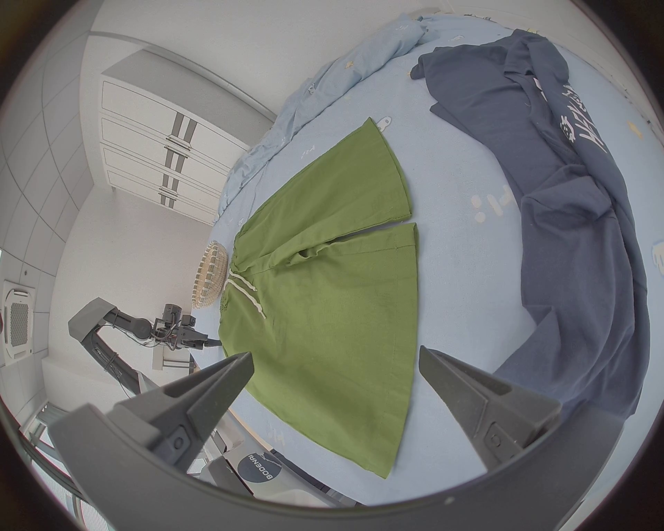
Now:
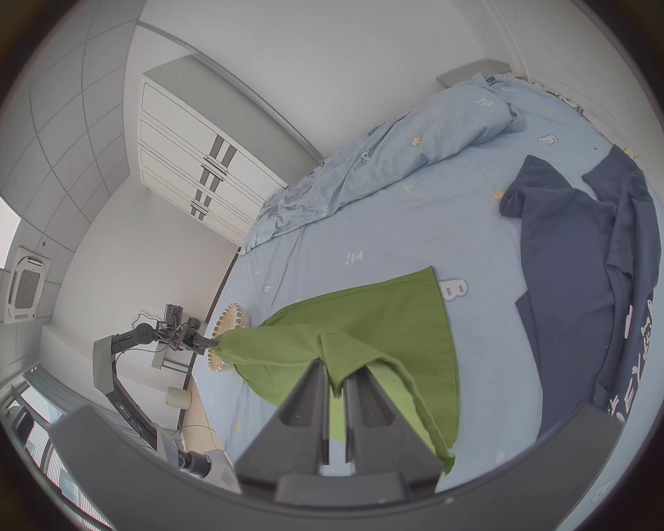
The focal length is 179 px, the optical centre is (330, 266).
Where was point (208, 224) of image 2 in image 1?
[180, 210]
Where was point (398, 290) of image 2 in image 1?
[341, 145]
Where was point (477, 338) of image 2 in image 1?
[407, 137]
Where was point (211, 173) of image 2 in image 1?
[175, 153]
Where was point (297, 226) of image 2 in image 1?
[261, 166]
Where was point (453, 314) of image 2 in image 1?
[385, 135]
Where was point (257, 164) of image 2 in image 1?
[219, 132]
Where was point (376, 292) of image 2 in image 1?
[325, 156]
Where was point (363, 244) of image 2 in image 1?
[315, 141]
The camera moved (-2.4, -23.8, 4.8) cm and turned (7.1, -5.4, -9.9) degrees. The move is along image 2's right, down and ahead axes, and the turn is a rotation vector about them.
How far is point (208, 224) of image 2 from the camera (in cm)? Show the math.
Match in image 1: (180, 210)
Lens distortion: too large to triangulate
Depth by eye ~ 210.1 cm
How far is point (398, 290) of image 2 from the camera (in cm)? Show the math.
Match in image 1: (341, 145)
Lens distortion: too large to triangulate
Depth by eye ~ 29.9 cm
